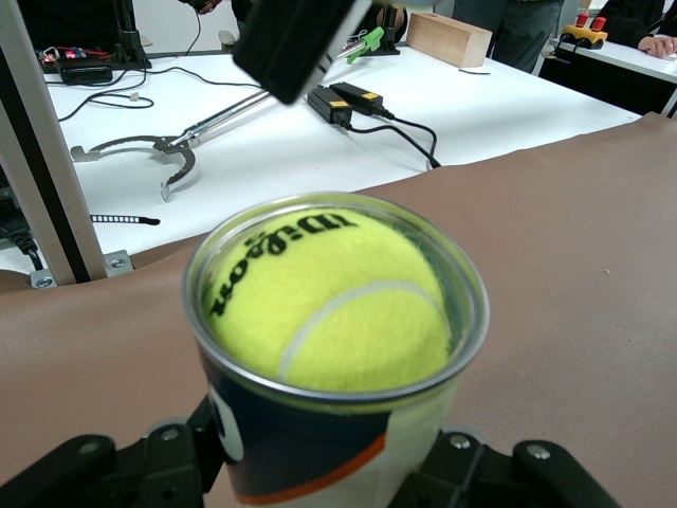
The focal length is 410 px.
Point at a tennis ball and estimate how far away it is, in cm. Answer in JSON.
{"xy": [325, 302], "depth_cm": 10.4}
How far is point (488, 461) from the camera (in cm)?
11.1
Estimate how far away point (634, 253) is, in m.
0.504
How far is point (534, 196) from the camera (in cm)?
58.6
